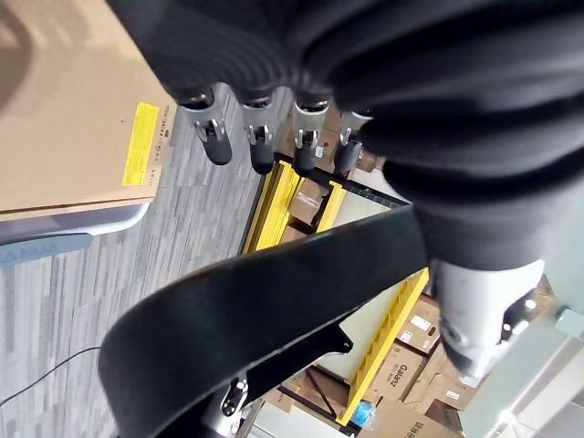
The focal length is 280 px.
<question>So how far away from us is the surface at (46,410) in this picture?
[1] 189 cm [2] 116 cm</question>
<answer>2</answer>
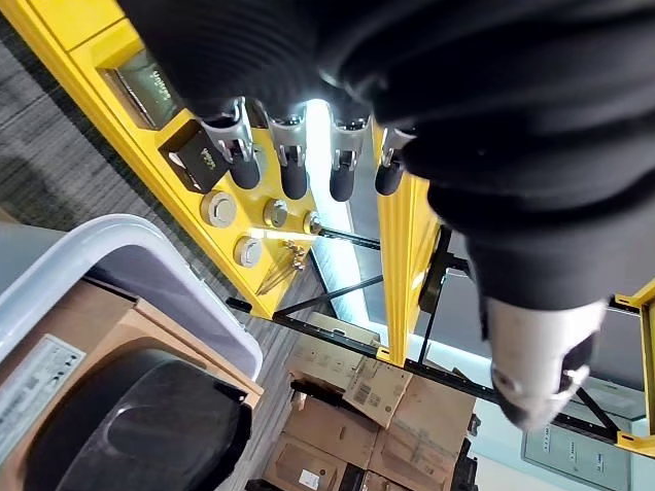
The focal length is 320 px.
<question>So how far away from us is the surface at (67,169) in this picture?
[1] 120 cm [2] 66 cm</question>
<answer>2</answer>
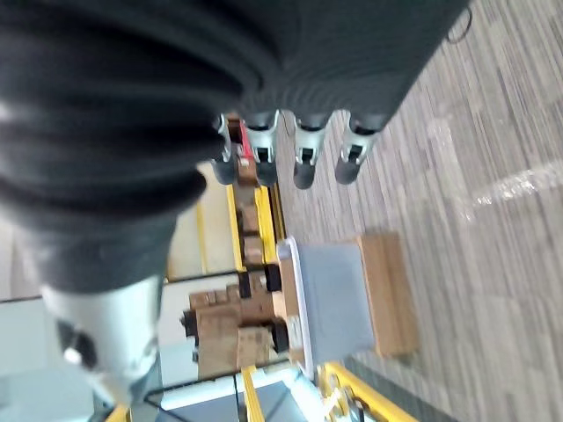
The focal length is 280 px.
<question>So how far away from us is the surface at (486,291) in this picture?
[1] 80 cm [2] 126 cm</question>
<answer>1</answer>
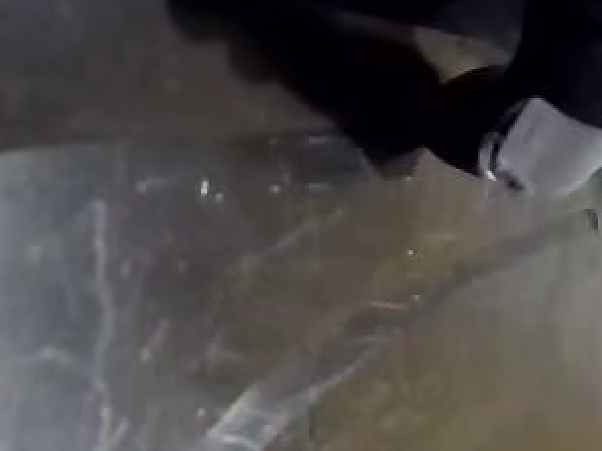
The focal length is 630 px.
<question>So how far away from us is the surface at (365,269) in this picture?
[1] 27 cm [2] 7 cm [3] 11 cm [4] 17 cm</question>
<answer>3</answer>
